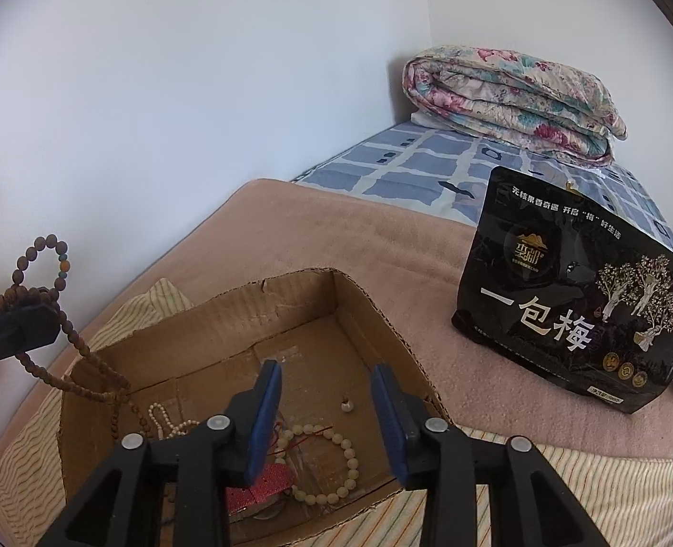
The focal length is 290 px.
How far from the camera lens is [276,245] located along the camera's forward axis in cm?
37.3

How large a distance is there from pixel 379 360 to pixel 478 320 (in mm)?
100

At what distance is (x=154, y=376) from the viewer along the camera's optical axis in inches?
8.36

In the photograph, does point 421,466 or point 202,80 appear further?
point 202,80

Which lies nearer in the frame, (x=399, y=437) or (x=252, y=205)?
(x=399, y=437)

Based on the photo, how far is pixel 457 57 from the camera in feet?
2.083

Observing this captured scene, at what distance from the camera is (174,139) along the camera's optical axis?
0.348 m

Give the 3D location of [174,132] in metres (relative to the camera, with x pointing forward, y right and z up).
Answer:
(0.343, -0.230, 0.210)

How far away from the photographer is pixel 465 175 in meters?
0.537

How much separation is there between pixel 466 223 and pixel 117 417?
19.44 inches

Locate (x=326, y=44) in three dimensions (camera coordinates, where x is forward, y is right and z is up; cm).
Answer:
(52.0, -1.5, 52.7)

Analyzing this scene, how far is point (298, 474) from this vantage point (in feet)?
0.544

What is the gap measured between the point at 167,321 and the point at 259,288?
7.9 cm

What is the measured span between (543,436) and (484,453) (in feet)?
0.596

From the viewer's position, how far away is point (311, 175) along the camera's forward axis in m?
0.583

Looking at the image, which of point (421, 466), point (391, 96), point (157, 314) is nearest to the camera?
point (421, 466)

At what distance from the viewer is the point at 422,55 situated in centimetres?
68.3

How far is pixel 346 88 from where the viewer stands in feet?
2.103

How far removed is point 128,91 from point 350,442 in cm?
46.0

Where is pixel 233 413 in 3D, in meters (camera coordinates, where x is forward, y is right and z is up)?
(0.080, -0.032, -0.043)

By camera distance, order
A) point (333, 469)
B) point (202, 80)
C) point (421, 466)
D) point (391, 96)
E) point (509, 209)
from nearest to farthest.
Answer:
point (421, 466) → point (333, 469) → point (509, 209) → point (202, 80) → point (391, 96)

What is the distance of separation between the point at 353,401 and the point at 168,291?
254 mm

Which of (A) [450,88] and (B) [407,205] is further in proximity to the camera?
(A) [450,88]
